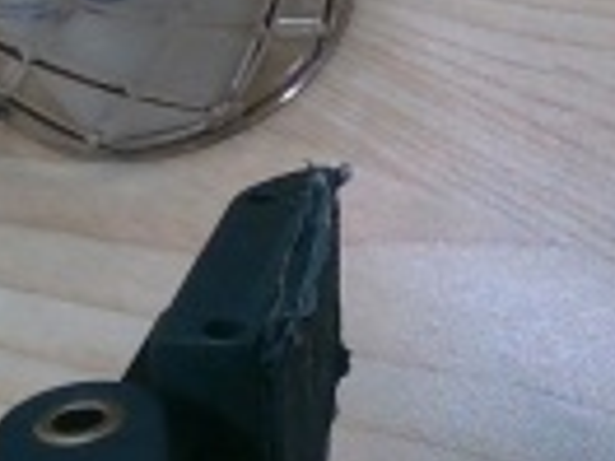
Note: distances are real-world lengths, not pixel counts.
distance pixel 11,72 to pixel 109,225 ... 28 millimetres.
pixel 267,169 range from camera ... 163 millimetres.
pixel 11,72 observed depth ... 153 millimetres.
